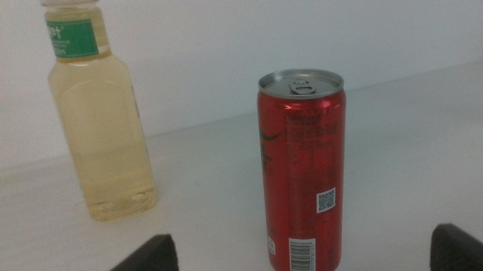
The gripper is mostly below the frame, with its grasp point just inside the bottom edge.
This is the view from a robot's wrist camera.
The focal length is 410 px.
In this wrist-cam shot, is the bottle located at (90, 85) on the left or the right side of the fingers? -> left
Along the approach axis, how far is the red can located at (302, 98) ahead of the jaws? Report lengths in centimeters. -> 13.2
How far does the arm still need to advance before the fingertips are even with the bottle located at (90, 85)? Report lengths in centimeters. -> 23.0
